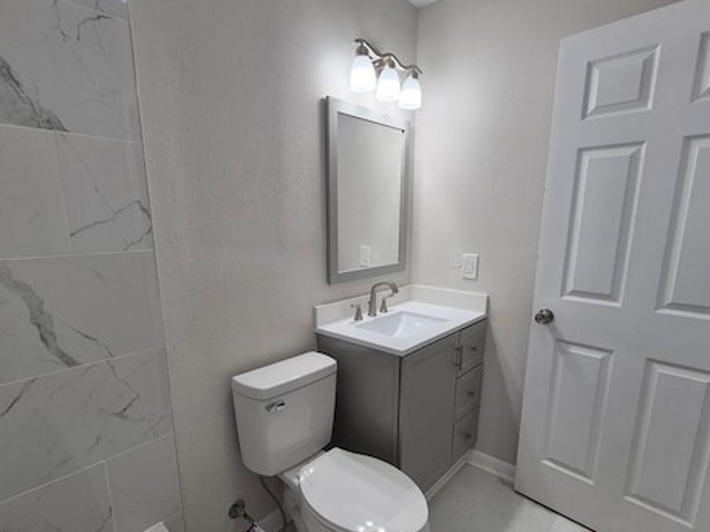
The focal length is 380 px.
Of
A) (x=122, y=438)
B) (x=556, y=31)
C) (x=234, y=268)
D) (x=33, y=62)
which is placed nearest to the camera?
(x=33, y=62)

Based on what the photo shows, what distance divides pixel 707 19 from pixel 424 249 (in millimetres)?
1306

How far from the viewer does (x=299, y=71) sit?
150cm

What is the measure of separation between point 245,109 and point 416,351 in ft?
3.48

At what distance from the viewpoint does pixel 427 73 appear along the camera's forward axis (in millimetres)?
2015

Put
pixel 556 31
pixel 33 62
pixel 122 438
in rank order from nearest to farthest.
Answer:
pixel 33 62 < pixel 122 438 < pixel 556 31

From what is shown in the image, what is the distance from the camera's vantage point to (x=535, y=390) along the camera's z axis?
1.67 metres

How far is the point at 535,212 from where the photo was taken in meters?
1.74

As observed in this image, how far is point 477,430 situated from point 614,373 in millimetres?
804

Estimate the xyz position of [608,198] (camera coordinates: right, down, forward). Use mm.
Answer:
(927, -240, 1437)

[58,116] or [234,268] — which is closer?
[58,116]

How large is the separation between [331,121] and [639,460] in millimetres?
1786

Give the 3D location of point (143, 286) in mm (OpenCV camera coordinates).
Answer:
(-616, 65, 1104)

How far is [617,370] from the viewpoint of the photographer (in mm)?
1450

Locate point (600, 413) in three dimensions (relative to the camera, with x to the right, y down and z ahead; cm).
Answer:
(98, 59, 151)

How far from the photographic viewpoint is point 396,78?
5.84ft

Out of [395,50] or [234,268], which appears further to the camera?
[395,50]

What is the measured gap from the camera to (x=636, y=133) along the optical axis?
4.47 ft

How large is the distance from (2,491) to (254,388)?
65cm

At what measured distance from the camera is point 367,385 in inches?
59.3

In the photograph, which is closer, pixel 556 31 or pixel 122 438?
pixel 122 438

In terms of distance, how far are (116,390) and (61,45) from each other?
88cm

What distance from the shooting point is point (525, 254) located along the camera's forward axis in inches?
70.3
